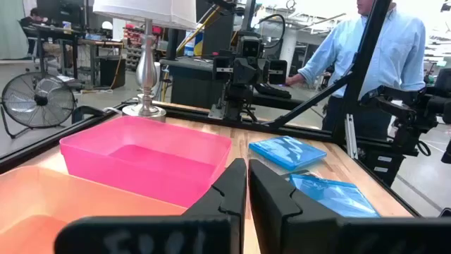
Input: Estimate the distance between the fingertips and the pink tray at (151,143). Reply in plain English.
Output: Distance from the fingertips to the pink tray at (151,143): 39.2 centimeters.
